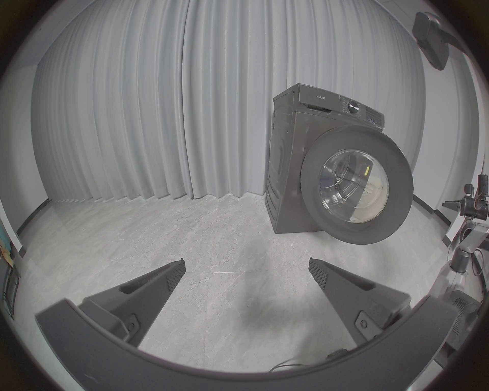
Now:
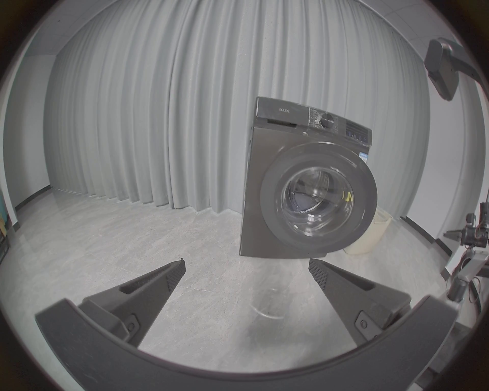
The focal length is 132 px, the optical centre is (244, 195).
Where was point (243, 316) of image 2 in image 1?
[296, 286]
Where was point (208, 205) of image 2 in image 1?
[228, 191]
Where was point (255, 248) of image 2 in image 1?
[289, 226]
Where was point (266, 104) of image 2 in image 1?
[306, 91]
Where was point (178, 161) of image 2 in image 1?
[195, 149]
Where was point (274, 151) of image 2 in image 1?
[312, 133]
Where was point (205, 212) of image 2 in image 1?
[226, 198]
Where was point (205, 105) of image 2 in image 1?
[220, 89]
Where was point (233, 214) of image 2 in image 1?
[254, 197]
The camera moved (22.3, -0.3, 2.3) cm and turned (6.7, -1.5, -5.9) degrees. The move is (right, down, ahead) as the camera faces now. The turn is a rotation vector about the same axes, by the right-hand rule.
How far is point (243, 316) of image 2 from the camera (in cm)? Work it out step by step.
Match in image 1: (296, 286)
Lens distortion: too large to triangulate
Depth ~ 45.8 cm
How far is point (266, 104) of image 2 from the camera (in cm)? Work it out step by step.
Match in image 1: (306, 91)
Lens distortion: too large to triangulate
Depth ~ 43.9 cm
